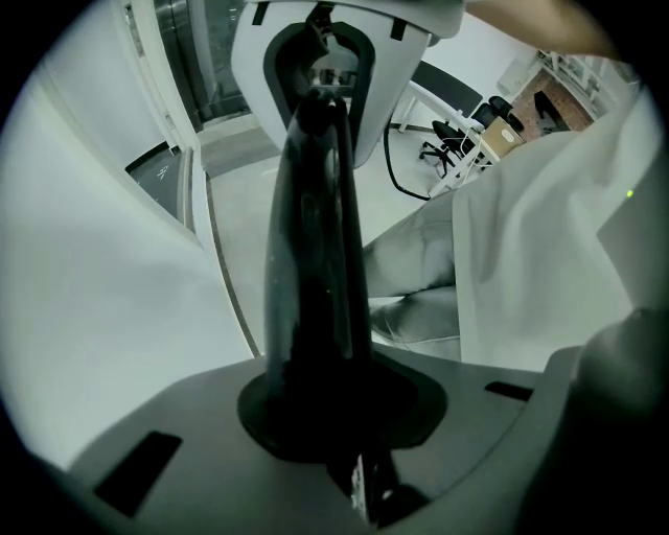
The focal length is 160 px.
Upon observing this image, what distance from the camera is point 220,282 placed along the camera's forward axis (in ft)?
2.49

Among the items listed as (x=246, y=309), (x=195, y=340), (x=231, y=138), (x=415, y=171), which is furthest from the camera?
(x=415, y=171)

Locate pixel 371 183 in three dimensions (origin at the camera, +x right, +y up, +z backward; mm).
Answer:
(331, 767, -1349)

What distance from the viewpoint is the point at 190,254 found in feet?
1.82

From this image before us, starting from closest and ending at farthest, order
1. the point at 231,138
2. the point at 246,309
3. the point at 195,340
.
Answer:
the point at 195,340 → the point at 246,309 → the point at 231,138

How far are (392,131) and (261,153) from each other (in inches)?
71.04

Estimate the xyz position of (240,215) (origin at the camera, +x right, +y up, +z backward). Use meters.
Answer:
(-0.708, 0.375, -1.048)

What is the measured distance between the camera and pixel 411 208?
4.420 feet

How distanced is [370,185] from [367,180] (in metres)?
0.07

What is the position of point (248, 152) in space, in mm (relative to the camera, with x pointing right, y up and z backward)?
(-767, 1001, -1103)

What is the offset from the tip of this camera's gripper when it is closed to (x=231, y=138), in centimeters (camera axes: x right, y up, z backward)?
(-97.8, 124.3, -95.9)

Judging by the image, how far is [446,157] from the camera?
4.975 feet

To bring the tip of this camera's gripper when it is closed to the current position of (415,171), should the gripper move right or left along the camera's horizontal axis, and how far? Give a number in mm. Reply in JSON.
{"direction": "right", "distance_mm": 896}

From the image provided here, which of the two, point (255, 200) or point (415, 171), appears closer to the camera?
point (255, 200)

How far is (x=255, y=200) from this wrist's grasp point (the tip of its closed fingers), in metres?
1.31

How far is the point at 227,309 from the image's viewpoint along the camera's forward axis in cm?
72.0

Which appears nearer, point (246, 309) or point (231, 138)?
point (246, 309)

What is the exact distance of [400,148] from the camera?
163.2 centimetres

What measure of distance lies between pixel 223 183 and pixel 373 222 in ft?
4.36

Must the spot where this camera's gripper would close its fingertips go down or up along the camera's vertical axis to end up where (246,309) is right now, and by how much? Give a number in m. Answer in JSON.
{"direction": "down", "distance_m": 0.218}

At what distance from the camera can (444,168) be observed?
5.204 ft

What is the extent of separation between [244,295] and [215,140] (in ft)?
4.86

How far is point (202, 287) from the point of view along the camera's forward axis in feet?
1.88

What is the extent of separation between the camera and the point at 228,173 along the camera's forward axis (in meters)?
1.14

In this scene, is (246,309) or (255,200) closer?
(246,309)

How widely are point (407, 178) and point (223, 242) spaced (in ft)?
5.90

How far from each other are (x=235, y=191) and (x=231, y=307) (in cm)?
93.3
